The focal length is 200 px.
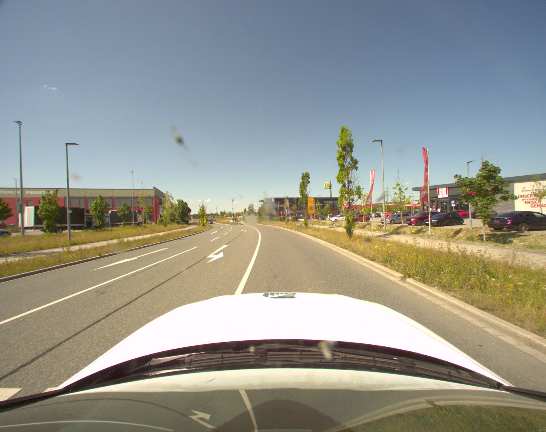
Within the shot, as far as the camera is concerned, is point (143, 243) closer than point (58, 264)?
No

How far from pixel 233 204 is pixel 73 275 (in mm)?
51128

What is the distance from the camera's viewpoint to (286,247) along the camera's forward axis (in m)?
10.4

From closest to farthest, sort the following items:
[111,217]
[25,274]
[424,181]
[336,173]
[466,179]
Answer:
[25,274] < [336,173] < [466,179] < [424,181] < [111,217]

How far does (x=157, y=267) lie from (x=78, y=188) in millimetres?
78486

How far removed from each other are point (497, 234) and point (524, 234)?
1.30 metres

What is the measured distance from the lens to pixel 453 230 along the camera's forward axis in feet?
60.7

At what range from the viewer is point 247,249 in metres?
9.79

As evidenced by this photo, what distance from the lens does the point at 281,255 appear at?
8100 mm

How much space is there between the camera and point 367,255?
23.3 ft

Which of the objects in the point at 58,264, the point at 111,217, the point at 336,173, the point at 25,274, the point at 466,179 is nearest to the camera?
the point at 25,274

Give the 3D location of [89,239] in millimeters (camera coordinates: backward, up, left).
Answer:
(-16403, -1947, 15052)

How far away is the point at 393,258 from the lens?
20.2ft

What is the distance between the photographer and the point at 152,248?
1243cm

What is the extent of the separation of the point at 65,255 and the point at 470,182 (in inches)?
900

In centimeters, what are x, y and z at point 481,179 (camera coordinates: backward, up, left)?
(-1259, 213, -1263)

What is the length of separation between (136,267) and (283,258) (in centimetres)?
507

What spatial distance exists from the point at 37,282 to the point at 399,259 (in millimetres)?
10432

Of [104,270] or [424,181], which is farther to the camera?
[424,181]

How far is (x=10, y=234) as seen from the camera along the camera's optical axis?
1865 centimetres

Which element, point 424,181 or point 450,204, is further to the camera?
point 450,204

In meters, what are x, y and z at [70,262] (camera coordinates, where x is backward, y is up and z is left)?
(-8.19, -1.89, 8.27)

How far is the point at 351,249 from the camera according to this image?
8.63 metres
